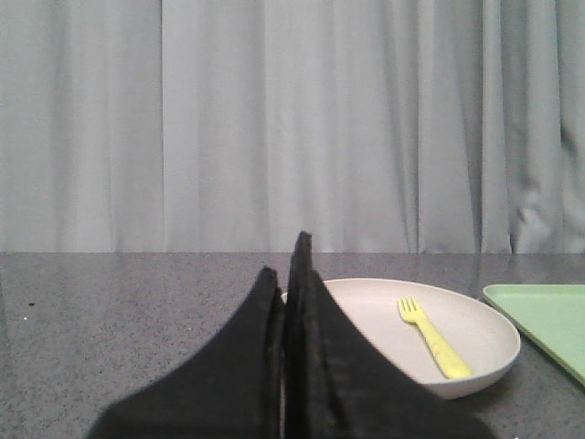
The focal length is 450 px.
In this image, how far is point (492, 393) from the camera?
352mm

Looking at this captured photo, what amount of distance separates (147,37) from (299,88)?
259 millimetres

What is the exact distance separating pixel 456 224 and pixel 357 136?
22.9cm

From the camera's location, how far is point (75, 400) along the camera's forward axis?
1.114ft

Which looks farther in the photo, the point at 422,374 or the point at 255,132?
the point at 255,132

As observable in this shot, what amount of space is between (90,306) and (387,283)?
34.9 cm

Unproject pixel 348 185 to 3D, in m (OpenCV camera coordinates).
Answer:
(0.095, -0.024, 0.770)

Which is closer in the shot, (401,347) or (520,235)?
(401,347)

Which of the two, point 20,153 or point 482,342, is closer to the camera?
point 482,342

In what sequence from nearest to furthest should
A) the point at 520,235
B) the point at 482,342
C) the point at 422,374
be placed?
the point at 422,374
the point at 482,342
the point at 520,235

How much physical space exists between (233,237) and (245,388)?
0.73 metres

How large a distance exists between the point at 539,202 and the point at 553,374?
46.9 cm

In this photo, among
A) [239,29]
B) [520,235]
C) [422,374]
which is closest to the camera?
[422,374]

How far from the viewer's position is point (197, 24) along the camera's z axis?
733 millimetres

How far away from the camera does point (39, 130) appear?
0.75 metres

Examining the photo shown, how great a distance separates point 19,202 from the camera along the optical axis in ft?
2.52

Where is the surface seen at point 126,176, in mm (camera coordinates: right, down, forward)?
(-282, -39, 761)

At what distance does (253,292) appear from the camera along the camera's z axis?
0.336 ft

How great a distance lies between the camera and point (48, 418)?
1.039 ft

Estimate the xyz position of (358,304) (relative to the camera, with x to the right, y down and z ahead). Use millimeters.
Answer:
(74, 119, 510)

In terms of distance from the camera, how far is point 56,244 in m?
0.78

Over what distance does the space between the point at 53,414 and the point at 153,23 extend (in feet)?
1.97

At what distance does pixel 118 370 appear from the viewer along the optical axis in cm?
38.1
